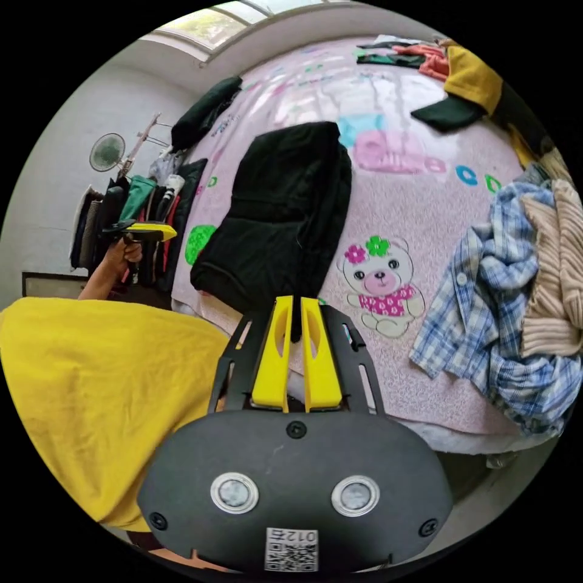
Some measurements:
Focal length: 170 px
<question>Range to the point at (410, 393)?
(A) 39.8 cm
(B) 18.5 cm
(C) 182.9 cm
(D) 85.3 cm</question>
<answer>B</answer>
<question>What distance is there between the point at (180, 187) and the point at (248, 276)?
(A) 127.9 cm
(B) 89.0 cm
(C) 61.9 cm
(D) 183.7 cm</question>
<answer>C</answer>
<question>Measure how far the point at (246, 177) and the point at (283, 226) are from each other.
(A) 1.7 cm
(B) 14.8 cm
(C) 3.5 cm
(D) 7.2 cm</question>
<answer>B</answer>
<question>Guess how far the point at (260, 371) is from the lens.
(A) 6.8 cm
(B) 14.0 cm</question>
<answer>A</answer>
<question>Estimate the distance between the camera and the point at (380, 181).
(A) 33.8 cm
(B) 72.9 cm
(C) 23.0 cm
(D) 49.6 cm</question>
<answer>C</answer>
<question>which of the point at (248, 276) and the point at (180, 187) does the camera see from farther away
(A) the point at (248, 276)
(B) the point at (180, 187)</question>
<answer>B</answer>
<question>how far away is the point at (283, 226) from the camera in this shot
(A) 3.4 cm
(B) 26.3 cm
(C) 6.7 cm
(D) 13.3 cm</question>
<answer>B</answer>
